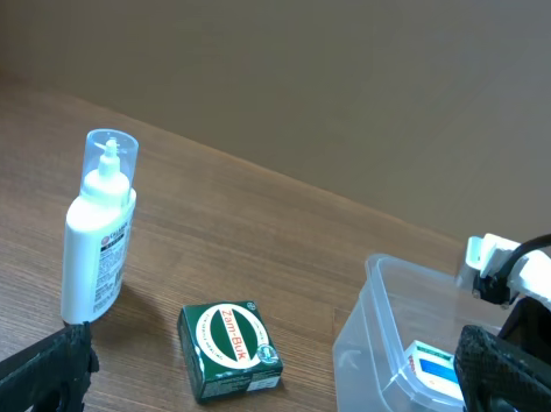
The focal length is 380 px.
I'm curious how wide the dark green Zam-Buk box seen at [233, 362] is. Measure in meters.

0.063

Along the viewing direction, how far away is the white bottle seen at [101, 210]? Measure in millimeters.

230

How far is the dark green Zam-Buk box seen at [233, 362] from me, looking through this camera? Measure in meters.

0.259

